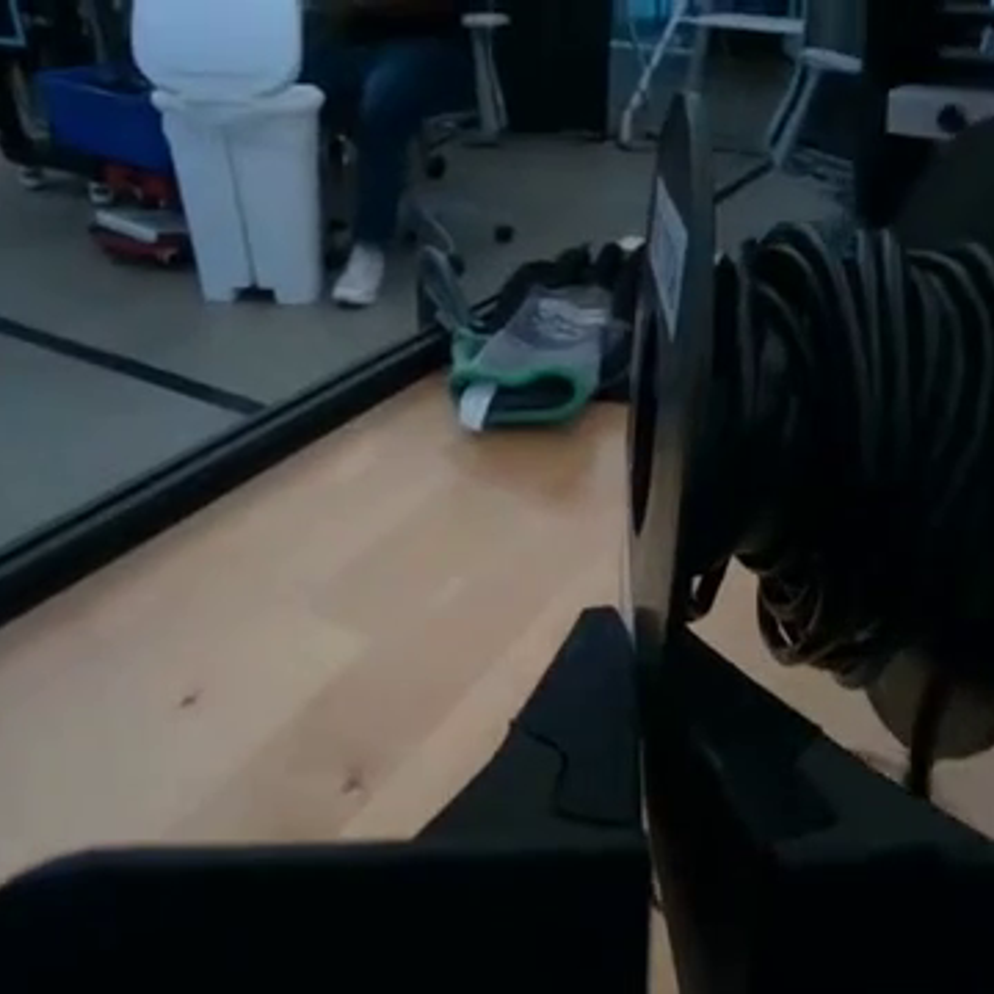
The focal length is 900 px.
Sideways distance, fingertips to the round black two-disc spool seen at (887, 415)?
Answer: 0.9 inches right
